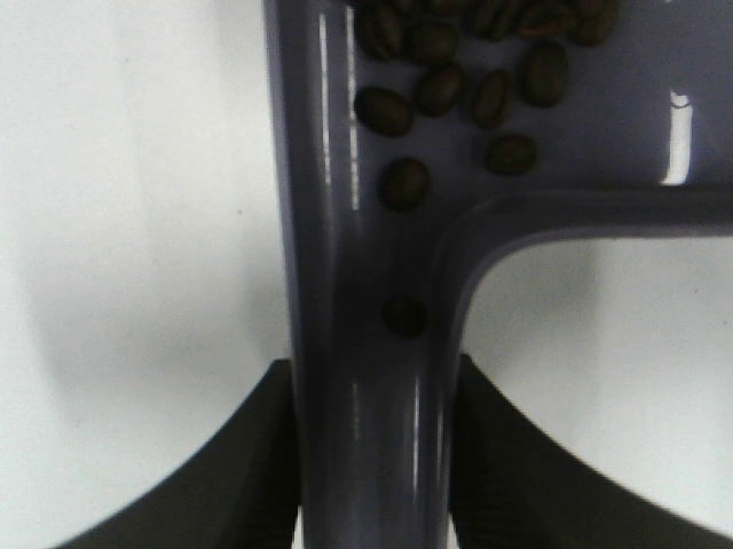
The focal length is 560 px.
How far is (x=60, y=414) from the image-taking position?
146mm

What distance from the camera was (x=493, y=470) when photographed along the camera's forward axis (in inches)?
3.38

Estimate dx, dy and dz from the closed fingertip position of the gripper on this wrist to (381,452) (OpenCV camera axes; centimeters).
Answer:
(0.4, 1.9, 2.1)

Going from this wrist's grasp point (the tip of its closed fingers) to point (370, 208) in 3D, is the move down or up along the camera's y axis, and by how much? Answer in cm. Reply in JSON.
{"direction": "up", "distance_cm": 4.1}

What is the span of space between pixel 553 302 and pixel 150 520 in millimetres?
96

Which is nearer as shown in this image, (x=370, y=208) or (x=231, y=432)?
(x=231, y=432)

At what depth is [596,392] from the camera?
0.448 ft

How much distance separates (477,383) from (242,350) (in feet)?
0.197

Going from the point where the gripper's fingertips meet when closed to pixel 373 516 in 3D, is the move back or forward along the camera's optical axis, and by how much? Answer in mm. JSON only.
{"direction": "forward", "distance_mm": 26}

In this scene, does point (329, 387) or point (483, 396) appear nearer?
point (483, 396)

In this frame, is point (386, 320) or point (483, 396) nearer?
point (483, 396)

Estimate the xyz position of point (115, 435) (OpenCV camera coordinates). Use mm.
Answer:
(-64, 48, 147)

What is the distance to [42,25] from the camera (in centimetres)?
11.5

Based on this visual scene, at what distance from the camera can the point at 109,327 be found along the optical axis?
0.137m

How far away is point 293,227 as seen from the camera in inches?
5.02

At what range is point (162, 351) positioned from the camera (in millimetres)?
139

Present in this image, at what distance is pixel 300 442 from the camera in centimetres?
12.4

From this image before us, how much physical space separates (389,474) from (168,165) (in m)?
0.092

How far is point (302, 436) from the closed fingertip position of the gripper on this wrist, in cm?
1.8

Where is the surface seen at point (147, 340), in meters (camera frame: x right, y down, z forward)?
(-0.053, 0.022, 0.138)

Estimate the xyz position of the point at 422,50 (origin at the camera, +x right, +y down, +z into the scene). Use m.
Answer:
(0.012, -0.040, 0.114)

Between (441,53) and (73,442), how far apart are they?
132 mm

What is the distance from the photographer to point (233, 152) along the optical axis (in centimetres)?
12.1

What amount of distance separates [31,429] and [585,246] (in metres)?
0.145

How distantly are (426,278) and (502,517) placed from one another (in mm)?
58
